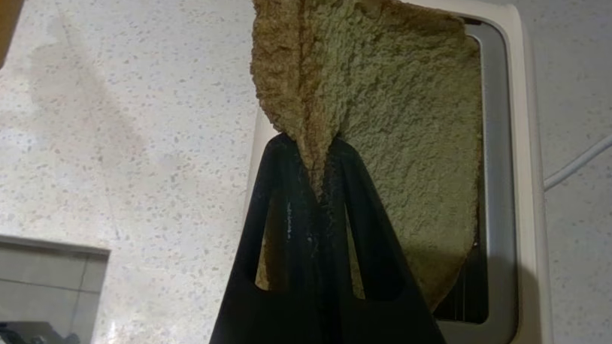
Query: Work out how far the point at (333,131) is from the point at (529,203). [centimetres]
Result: I'd say 12.5 cm.
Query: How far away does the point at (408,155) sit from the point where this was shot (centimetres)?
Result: Estimated at 14.8 cm.
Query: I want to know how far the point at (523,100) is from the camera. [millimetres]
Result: About 232 mm from the camera.
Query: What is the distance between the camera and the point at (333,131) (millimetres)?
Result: Approximately 128 mm.
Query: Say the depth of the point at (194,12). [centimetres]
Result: Its depth is about 42.7 cm.
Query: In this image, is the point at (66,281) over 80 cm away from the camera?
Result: yes
